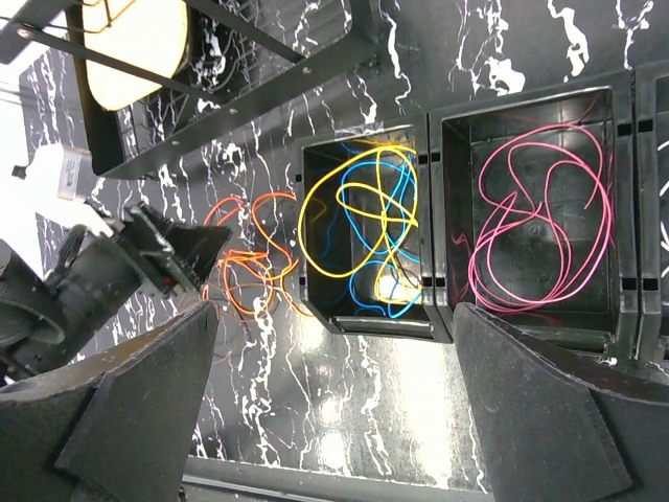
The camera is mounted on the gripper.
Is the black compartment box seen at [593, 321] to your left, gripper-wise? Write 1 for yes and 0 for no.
0
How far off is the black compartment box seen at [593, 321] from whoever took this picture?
Approximately 29.0 cm
